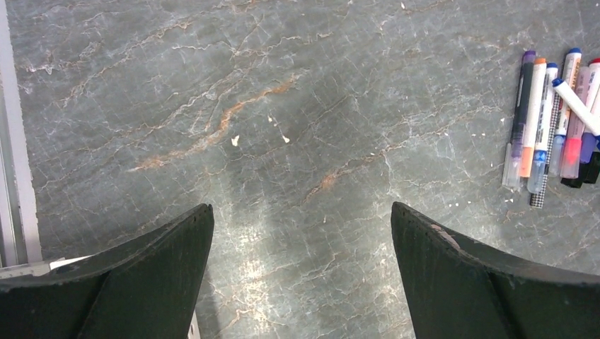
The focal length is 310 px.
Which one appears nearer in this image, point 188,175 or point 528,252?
point 188,175

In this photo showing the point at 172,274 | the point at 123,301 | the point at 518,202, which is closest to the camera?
the point at 123,301

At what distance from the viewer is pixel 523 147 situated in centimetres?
30.9

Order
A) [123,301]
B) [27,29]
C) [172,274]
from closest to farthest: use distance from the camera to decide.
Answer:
1. [123,301]
2. [172,274]
3. [27,29]

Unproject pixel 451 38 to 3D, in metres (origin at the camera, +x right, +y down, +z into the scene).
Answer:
(0.149, -0.134, 0.308)

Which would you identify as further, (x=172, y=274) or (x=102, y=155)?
(x=102, y=155)

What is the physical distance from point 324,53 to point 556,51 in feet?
0.814

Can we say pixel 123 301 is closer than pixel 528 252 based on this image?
Yes

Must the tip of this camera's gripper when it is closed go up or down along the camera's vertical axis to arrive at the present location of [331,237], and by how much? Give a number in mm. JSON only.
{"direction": "down", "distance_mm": 47}

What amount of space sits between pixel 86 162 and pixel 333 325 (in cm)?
27.7

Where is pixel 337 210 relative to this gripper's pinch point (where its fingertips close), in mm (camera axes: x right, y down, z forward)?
(33, 21, 148)

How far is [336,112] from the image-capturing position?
0.297 meters

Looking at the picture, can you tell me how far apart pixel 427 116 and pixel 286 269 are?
205mm

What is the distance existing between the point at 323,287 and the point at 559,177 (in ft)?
0.899

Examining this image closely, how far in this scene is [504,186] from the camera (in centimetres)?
31.4

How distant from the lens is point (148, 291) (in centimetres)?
8.7

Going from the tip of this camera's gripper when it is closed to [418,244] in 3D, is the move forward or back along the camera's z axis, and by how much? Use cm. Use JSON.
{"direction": "back", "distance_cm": 3.7}

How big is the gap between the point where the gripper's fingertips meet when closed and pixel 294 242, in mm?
153

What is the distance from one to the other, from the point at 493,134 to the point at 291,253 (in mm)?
239

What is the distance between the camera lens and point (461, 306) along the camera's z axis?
8.1cm

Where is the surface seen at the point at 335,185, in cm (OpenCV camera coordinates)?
(2.9, 1.4, 29.7)

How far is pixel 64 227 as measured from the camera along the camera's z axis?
273 mm

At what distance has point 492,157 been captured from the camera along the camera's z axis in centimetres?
31.3

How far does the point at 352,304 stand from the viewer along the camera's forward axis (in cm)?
29.9

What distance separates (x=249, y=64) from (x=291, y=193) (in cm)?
12.9

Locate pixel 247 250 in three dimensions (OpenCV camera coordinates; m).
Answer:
(-0.054, 0.076, 0.289)

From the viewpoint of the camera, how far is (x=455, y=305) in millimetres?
85
